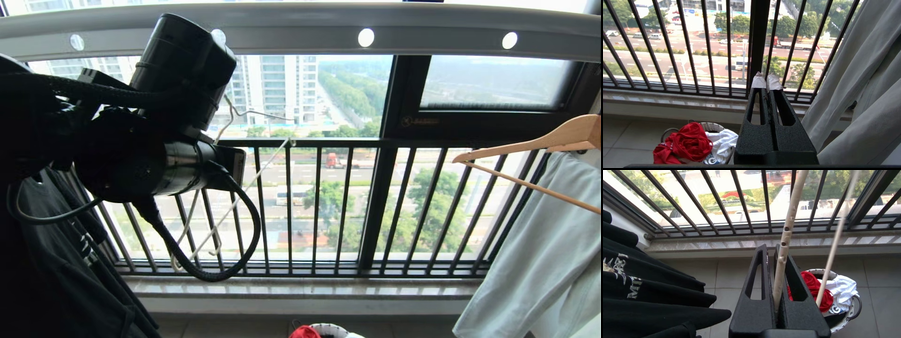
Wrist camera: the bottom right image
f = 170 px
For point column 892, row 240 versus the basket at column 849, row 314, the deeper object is point column 892, row 240.
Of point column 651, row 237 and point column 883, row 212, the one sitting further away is point column 651, row 237.
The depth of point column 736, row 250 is 124.8cm.
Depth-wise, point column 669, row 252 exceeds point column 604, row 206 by 36.0cm.
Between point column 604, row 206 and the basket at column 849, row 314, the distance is 151.8cm.
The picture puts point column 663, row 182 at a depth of 83.5cm.
